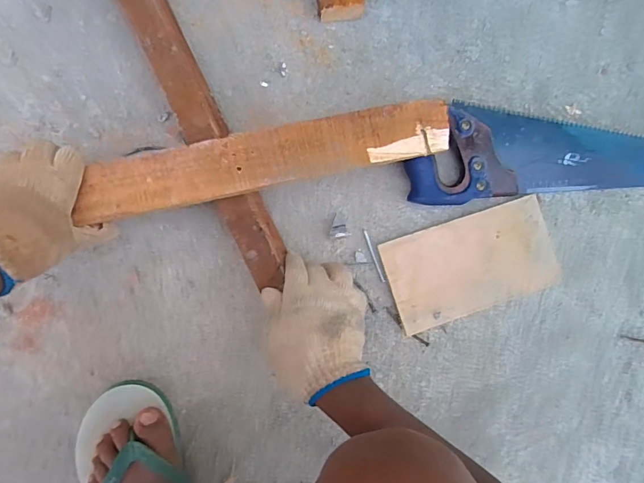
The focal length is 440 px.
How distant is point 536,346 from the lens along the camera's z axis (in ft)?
1.865

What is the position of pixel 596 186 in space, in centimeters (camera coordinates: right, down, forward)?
(38.5, -7.6, 57.6)

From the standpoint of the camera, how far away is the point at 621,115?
0.574 m

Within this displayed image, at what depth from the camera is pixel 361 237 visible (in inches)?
22.11

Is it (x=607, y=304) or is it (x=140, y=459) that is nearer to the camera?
(x=140, y=459)

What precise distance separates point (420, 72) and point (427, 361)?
1.258 feet

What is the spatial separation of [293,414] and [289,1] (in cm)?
51.4

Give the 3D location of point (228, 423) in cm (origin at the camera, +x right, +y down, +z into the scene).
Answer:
(-11.4, 22.5, 55.3)

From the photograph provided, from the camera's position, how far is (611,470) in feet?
1.877

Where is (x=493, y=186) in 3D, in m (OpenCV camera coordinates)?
(0.228, -0.073, 0.559)

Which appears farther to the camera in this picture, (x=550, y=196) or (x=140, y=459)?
(x=550, y=196)

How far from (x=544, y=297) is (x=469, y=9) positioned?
40.1cm

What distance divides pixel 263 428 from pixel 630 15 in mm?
742

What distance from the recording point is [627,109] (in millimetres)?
572

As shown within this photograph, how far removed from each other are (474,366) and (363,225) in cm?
24.0

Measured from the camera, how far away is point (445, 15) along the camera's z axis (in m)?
0.568

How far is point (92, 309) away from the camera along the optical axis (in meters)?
0.571

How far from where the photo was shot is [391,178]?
1.826 ft

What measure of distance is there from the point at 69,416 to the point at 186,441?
0.152m

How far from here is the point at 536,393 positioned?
1.875 ft
